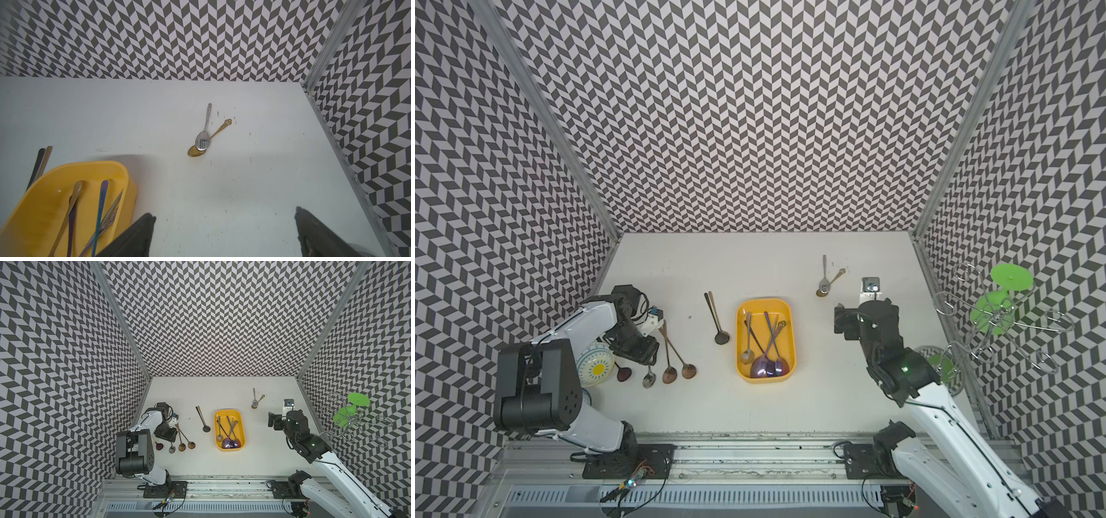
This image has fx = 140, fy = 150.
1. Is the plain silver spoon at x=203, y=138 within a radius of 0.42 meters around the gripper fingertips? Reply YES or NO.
YES
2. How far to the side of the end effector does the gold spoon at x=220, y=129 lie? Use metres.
right 0.012
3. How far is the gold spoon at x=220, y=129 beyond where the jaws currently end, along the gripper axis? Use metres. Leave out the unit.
0.312
